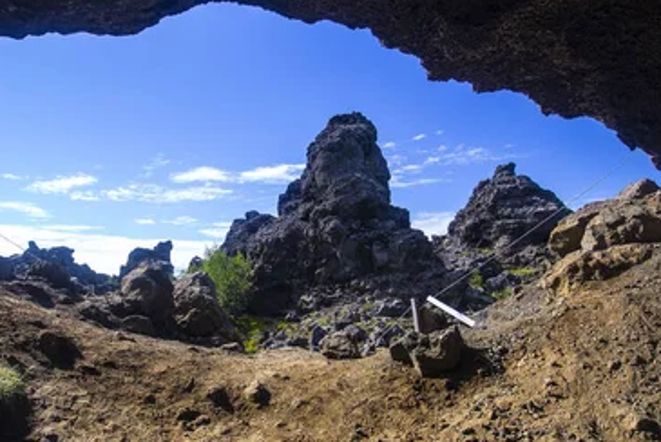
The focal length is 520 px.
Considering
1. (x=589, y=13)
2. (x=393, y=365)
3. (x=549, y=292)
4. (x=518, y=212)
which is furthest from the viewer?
(x=518, y=212)

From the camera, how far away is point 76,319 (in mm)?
10810

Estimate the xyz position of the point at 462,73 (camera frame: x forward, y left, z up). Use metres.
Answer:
(6.32, -1.48, 1.66)

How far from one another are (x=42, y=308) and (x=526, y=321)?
9775 millimetres

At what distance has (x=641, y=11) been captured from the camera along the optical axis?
16.0 feet

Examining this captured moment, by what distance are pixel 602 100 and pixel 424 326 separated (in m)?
7.70

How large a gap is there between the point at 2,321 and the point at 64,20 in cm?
610

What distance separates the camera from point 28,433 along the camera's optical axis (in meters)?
6.41

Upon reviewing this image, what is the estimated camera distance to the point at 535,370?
736 cm

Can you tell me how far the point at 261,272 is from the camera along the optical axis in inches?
1323

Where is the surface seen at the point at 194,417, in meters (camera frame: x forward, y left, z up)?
(7.42, 2.04, -2.94)

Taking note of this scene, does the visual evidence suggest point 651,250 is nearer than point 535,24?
No

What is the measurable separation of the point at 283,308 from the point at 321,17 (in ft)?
88.2

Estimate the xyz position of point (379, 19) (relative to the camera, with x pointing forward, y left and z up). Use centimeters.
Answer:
(584, -49, 212)

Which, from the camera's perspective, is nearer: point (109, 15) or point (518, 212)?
point (109, 15)

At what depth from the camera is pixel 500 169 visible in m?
34.1

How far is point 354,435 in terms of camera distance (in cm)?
683

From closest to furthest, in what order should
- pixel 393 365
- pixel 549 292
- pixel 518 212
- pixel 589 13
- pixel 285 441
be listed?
pixel 589 13
pixel 285 441
pixel 393 365
pixel 549 292
pixel 518 212

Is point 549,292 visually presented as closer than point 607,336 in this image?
No

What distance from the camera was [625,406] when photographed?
247 inches

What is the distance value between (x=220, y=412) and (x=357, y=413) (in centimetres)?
209

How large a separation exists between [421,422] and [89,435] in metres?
4.46

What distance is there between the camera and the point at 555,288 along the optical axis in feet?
33.5
